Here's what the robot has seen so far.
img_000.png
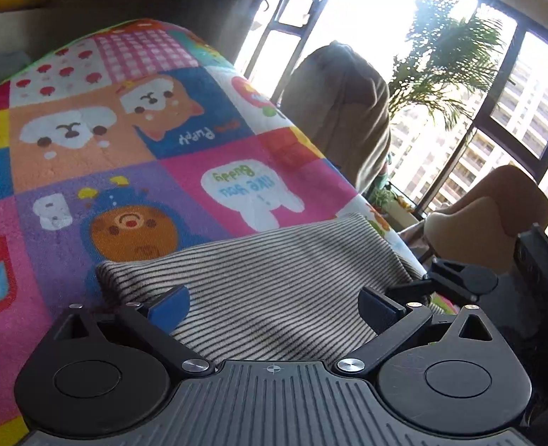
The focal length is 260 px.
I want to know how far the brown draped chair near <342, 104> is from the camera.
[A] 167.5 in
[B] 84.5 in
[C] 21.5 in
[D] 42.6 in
[D]
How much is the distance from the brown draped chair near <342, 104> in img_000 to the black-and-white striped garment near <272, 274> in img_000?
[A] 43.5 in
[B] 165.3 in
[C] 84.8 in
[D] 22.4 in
[A]
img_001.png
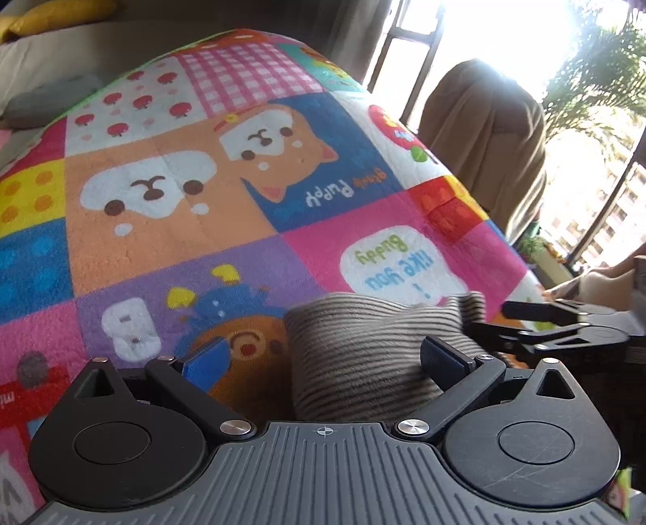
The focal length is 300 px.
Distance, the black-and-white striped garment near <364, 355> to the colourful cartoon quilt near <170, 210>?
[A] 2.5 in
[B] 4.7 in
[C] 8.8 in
[C]
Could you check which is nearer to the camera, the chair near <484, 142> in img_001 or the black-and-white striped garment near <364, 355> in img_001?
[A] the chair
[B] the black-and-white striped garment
[B]
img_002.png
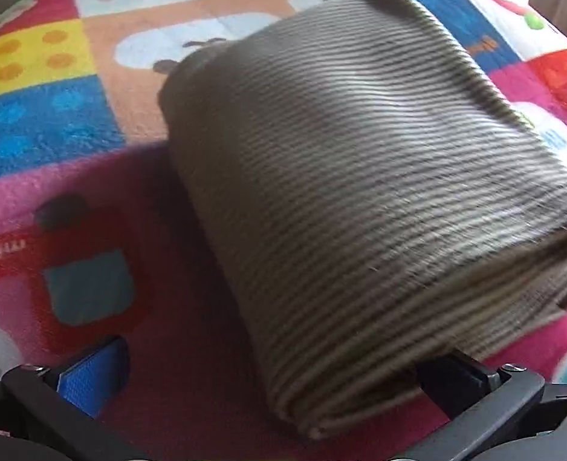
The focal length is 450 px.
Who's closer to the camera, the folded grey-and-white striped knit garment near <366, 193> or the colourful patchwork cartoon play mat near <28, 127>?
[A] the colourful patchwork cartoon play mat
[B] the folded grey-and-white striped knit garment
[B]
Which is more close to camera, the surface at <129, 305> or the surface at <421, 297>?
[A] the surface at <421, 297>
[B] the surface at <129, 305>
[A]
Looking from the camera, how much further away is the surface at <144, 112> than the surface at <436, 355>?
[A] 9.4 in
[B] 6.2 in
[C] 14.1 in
[B]
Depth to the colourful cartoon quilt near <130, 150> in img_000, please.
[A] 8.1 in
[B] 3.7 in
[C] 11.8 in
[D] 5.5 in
[C]
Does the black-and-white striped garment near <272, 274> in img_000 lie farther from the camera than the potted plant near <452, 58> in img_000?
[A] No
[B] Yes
[A]
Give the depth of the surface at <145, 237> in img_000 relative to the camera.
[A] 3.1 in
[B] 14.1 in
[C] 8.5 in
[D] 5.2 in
[C]
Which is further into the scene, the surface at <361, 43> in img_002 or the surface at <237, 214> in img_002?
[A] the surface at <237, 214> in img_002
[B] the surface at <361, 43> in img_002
[B]
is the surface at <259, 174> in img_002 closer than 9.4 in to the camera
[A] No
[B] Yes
[B]
